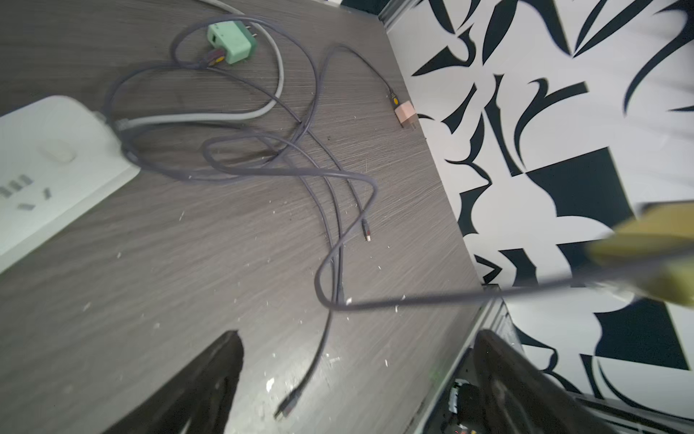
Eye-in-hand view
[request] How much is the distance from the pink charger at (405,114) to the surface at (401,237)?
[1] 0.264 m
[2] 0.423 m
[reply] 1
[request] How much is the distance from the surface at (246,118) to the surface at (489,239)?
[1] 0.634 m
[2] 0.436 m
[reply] 1
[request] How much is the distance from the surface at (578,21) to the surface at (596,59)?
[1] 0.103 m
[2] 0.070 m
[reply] 2
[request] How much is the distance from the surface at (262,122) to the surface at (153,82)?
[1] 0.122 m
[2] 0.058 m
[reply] 1
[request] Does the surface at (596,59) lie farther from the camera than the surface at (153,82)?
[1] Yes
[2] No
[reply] 1
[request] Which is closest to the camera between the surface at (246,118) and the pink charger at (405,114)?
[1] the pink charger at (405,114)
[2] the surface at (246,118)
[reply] 2
